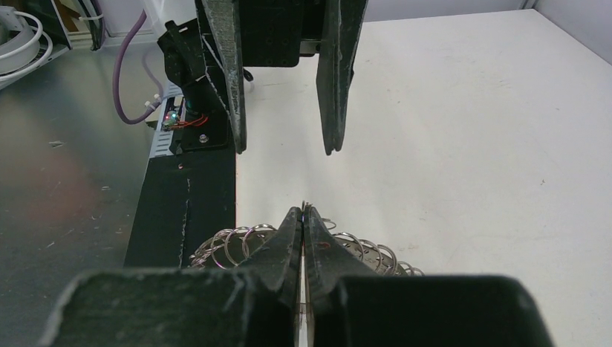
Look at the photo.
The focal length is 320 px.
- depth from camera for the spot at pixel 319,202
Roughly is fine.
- Around 41 centimeters.
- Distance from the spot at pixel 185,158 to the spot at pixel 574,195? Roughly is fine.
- Around 52 centimeters.
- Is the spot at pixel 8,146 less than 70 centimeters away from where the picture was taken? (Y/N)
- Y.
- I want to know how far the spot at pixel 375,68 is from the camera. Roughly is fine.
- Around 60 centimeters.
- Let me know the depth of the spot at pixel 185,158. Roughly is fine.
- Around 46 centimeters.
